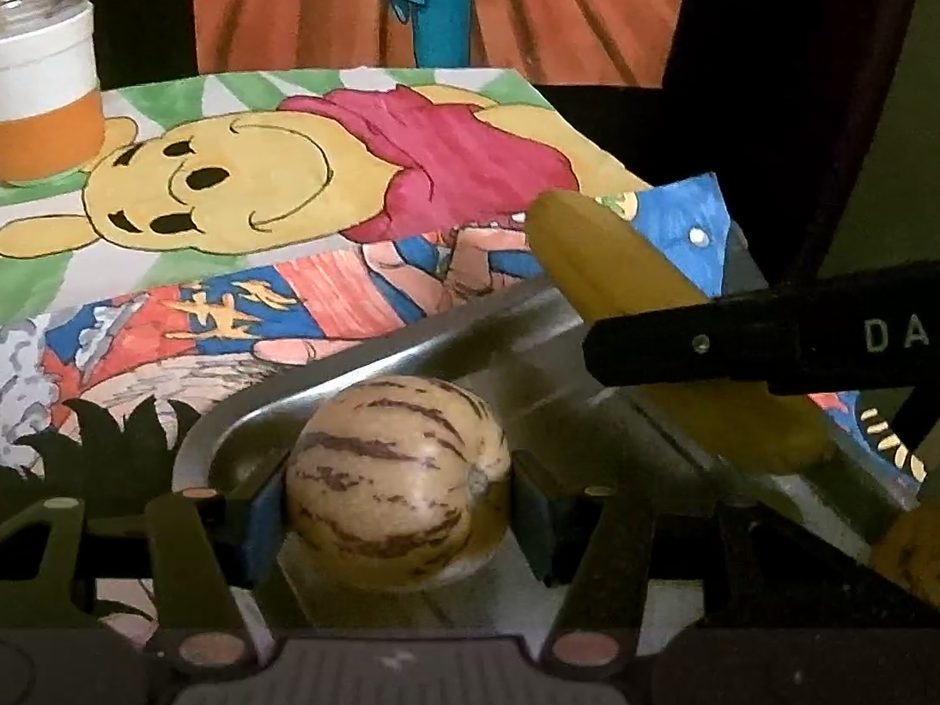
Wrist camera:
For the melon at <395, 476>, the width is 5 centimetres.
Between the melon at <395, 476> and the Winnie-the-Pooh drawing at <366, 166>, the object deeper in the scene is the Winnie-the-Pooh drawing.
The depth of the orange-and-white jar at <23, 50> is 28 centimetres.
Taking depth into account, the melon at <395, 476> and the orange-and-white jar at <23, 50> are 30 centimetres apart.
